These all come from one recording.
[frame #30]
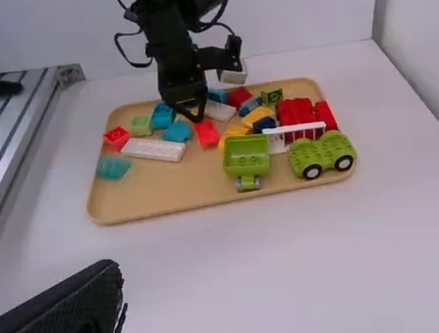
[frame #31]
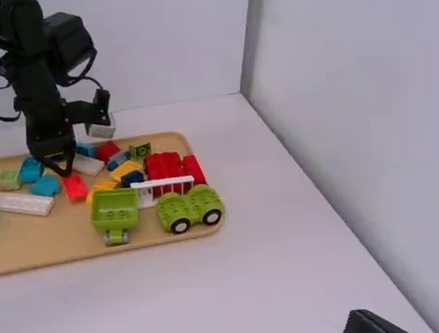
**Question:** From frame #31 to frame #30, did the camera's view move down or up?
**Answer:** Down.

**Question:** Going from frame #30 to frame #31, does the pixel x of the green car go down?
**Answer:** Yes.

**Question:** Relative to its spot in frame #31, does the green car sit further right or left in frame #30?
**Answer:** Right.

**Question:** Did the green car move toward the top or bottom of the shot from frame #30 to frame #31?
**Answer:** Bottom.

